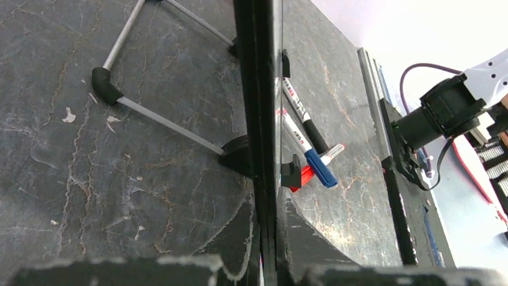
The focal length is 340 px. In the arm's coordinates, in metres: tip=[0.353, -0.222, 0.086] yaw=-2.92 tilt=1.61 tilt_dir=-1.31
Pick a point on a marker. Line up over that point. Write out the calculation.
Marker: at (323, 174)
Where the gripper would land: (181, 259)
Error right in the picture ≈ 0.121 m
Error up in the picture ≈ 0.116 m
Picture right, in the arm's axes = (cos(yaw), sin(yaw)) = (cos(-2.92), sin(-2.92)) = (-0.976, -0.220)
Picture up, in the arm's axes = (-sin(yaw), cos(yaw)) = (0.220, -0.976)
Move = error right × picture right + error up × picture up = 0.121 × (-0.976, -0.220) + 0.116 × (0.220, -0.976) = (-0.093, -0.140) m
Target = tip + move = (0.353, -0.222) + (-0.093, -0.140) = (0.260, -0.362) m
Length of the move = √((-0.093)² + (-0.140)²) = 0.168 m
Lined up to begin with (within 0.02 m)? 0.168 ≥ 0.02, so no
